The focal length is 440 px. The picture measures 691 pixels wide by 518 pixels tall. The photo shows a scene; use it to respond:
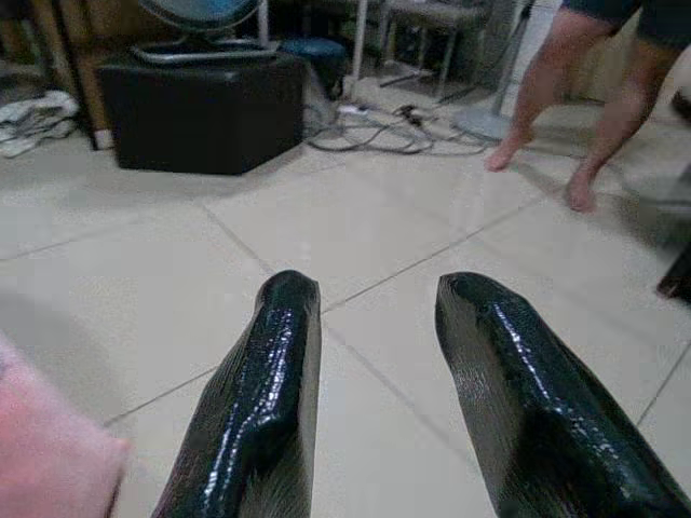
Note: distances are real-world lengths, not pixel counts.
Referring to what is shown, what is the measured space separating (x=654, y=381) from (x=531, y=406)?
101.6cm

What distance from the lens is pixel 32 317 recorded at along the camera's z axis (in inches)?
33.90

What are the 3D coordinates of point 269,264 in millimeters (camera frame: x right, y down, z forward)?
(-178, 24, 1032)

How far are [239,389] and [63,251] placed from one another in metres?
1.140

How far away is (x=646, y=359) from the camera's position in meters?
0.901

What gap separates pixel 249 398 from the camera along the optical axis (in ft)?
0.200

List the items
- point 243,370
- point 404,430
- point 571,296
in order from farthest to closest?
point 571,296 > point 404,430 > point 243,370

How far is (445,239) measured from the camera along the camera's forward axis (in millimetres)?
1185

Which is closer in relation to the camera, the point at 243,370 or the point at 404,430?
the point at 243,370

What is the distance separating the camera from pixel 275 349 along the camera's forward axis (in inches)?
2.61

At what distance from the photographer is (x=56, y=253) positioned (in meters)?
1.005

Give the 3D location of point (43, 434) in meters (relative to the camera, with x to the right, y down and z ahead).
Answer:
(-0.331, 0.197, 0.486)

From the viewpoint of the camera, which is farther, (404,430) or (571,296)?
(571,296)

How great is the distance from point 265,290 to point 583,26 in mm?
1414

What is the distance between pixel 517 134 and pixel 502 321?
160.7 cm

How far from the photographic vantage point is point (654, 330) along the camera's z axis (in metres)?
0.967

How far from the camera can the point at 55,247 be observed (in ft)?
3.340

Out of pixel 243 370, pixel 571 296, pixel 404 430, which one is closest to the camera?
pixel 243 370

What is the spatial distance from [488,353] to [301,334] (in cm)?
3.0

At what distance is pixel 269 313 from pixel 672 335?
1.158 m

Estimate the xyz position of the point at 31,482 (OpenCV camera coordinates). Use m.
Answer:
(-0.321, 0.234, 0.455)

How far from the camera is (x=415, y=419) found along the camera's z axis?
29.98 inches
